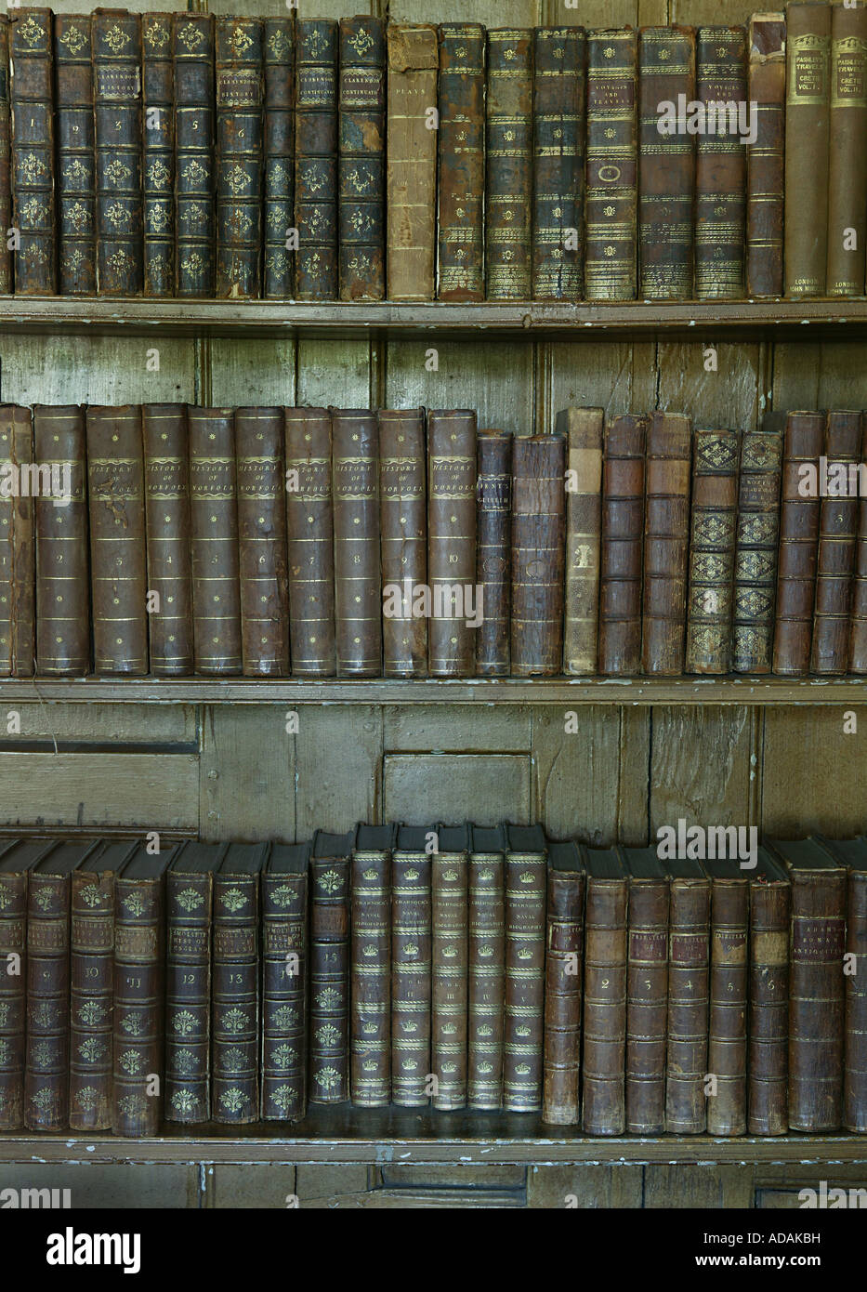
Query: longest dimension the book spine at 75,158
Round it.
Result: 21 centimetres.
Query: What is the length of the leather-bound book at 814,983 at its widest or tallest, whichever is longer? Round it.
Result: That's around 23 centimetres.
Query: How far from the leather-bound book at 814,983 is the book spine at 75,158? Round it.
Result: Roughly 85 centimetres.
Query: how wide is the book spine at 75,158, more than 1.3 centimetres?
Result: Yes
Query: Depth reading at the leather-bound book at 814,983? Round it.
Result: Around 111 centimetres.
